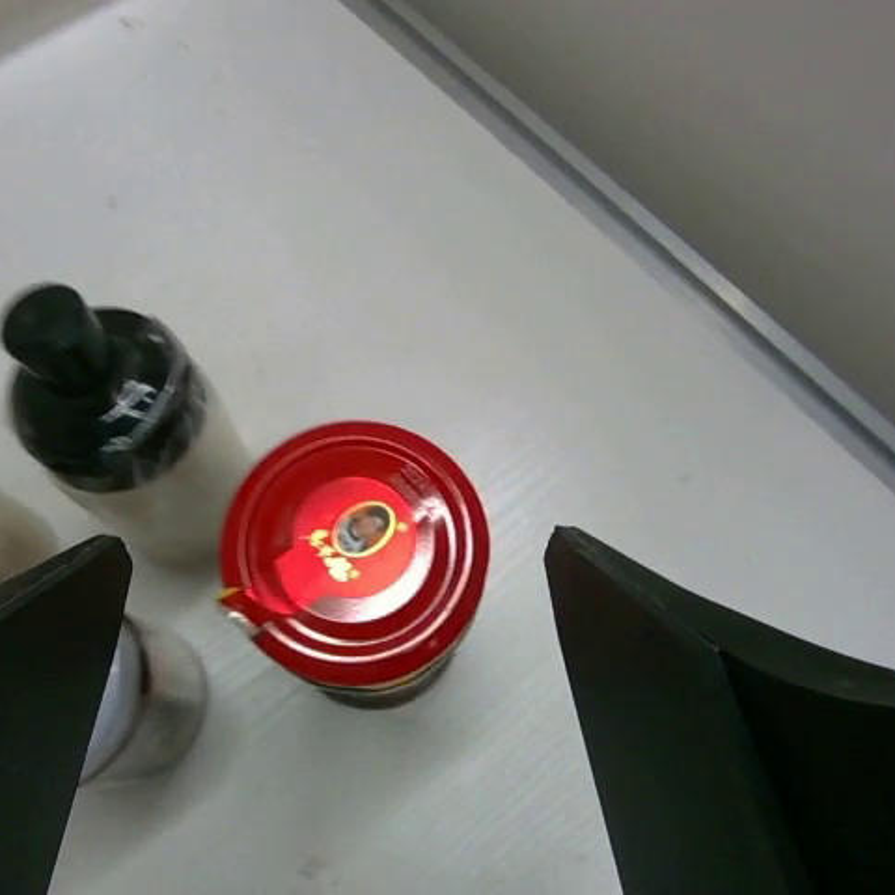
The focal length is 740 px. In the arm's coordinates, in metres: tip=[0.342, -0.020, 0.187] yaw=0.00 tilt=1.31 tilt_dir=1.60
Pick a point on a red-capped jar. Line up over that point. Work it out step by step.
Red-capped jar: at (357, 580)
Going straight down, the gripper lands at: (350, 583)
Gap right in the picture: about 0.001 m
Gap up in the picture: about 0.001 m
Picture right, in the arm's axes = (cos(yaw), sin(yaw)) = (cos(0.00), sin(0.00)) = (1.000, 0.000)
Picture up, in the arm's axes = (-sin(yaw), cos(yaw)) = (0.000, 1.000)
Move = gap right * picture right + gap up * picture up = 0.001 * (1.000, 0.000) + 0.001 * (0.000, 1.000) = (0.001, 0.001) m
New position = tip + move = (0.342, -0.020) + (0.001, 0.001) = (0.343, -0.019) m
Distance to move = sqrt(0.001^2 + 0.001^2) = 0.001 m
Lined up already (within 0.02 m)? 0.001 < 0.02, so yes
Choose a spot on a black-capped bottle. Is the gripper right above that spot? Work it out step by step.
Black-capped bottle: at (107, 401)
Going straight down, the gripper lands at: (350, 583)
Gap right in the picture: about -0.075 m
Gap up in the picture: about 0.062 m
Picture right, in the arm's axes = (cos(yaw), sin(yaw)) = (cos(0.00), sin(0.00)) = (1.000, 0.000)
Picture up, in the arm's axes = (-sin(yaw), cos(yaw)) = (0.000, 1.000)
Move = gap right * picture right + gap up * picture up = -0.075 * (1.000, 0.000) + 0.062 * (0.000, 1.000) = (-0.075, 0.062) m
New position = tip + move = (0.342, -0.020) + (-0.075, 0.062) = (0.267, 0.042) m
Distance to move = sqrt((-0.075)^2 + 0.062^2) = 0.097 m
Lined up (within 0.02 m)? 0.097 >= 0.02, so no
